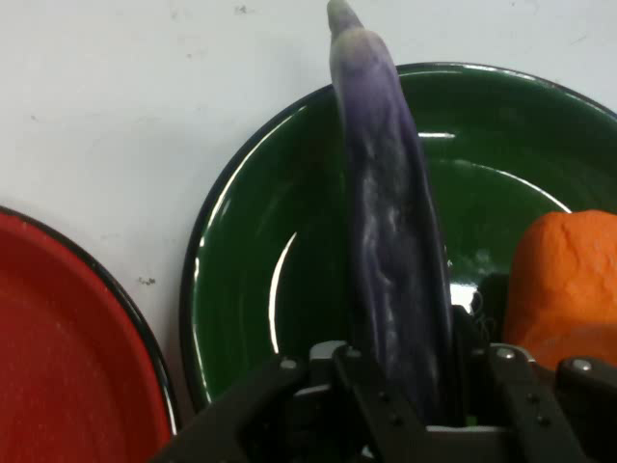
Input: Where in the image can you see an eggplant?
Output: (389, 241)
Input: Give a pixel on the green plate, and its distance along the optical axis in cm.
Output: (241, 290), 23.6 centimeters
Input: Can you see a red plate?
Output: Yes
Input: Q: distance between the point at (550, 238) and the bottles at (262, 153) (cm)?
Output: No bottles visible
